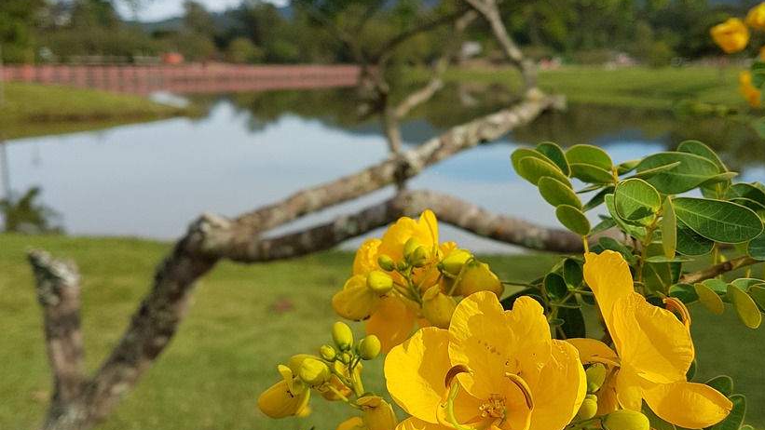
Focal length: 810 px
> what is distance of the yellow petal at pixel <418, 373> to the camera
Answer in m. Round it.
0.20
